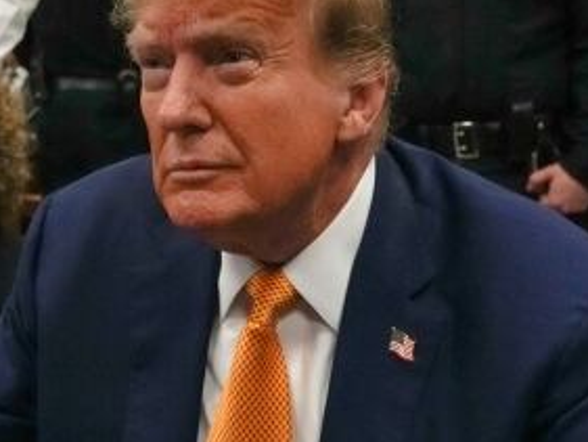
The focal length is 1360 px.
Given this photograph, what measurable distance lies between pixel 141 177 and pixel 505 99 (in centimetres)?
164

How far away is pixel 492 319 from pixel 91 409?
363 millimetres

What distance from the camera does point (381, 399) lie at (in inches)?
44.4

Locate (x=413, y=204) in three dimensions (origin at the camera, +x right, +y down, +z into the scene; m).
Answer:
(0.11, -0.02, 1.23)

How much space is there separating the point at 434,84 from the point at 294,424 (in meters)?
1.77

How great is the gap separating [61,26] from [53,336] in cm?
387

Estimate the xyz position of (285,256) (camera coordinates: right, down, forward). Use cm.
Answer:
(-1, 3, 121)

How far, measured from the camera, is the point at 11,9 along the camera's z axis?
271 centimetres

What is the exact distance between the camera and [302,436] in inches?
45.9

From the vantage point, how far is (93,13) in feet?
16.2

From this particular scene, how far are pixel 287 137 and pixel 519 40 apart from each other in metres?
1.78

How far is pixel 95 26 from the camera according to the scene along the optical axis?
4935mm

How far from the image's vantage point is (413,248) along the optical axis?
119cm

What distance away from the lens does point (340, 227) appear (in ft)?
3.97

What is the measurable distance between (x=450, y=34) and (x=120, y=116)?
2.35 meters

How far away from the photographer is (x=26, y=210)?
2.33 meters

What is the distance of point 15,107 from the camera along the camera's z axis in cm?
215

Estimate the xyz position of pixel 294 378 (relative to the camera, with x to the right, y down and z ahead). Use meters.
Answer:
(0.00, 0.14, 1.19)
